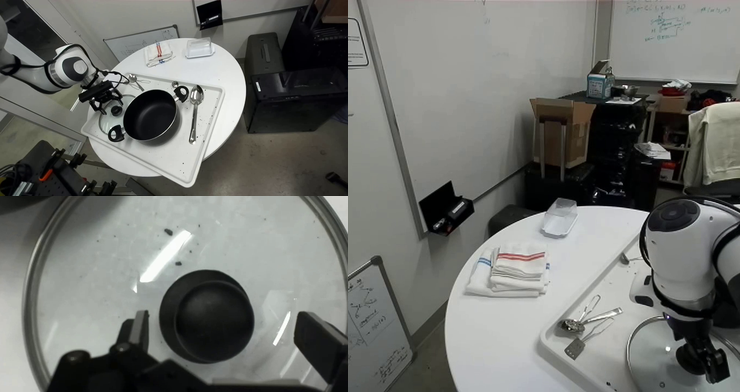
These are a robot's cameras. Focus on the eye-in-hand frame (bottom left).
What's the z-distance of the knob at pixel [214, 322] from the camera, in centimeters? 16.3 cm
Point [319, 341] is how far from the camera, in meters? 0.137 m
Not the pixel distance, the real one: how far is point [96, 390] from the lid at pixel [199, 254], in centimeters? 13.4 cm
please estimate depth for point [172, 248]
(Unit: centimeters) 21.0 cm
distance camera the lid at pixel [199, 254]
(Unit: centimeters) 21.2 cm
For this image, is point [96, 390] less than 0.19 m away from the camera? yep
